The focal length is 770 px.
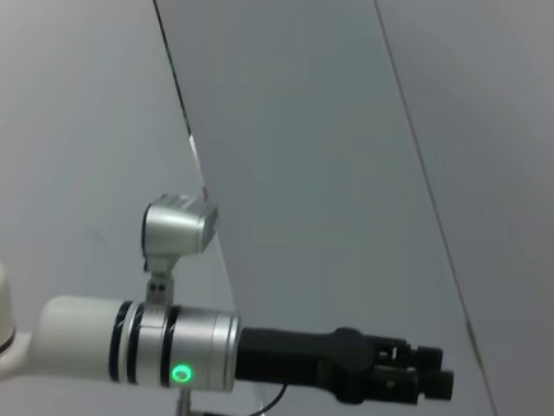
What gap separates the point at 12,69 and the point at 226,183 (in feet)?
1.017

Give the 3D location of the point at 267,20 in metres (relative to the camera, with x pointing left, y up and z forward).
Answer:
(0.012, 0.230, 0.948)

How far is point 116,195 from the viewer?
1032 millimetres

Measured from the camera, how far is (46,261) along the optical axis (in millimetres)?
965

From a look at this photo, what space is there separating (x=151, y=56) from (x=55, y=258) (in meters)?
0.326

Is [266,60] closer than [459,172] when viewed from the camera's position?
No

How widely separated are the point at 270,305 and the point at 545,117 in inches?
18.97

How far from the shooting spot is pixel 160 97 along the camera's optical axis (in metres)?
1.102

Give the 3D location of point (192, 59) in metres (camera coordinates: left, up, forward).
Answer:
(0.119, 0.210, 1.089)

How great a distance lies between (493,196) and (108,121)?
0.556 metres

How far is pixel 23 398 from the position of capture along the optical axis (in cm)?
91.8

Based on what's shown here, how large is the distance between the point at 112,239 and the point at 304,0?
1.295 feet

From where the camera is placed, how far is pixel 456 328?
2.528 ft

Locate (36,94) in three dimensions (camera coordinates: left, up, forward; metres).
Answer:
(0.309, 0.146, 1.007)

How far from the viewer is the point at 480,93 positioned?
0.710m

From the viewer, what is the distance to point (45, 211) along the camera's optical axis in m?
0.978

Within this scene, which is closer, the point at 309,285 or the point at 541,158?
the point at 541,158

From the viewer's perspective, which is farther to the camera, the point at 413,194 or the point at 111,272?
the point at 111,272

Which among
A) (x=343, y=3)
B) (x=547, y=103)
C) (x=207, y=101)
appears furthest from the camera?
(x=207, y=101)

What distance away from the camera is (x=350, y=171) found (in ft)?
2.835

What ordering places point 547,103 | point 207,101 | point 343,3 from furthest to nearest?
point 207,101, point 343,3, point 547,103

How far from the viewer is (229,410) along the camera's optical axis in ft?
3.451

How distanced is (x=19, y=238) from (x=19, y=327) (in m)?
0.107
